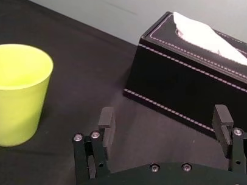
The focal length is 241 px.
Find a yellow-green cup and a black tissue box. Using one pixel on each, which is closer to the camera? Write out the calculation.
Yellow-green cup: pixel (9, 91), depth ≈ 17.8 cm
Black tissue box: pixel (232, 84), depth ≈ 27.3 cm
Compare the depths: 17.8 < 27.3
Closer: yellow-green cup
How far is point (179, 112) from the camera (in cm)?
31.4
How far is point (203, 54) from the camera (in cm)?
29.4
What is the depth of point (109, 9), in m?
0.740
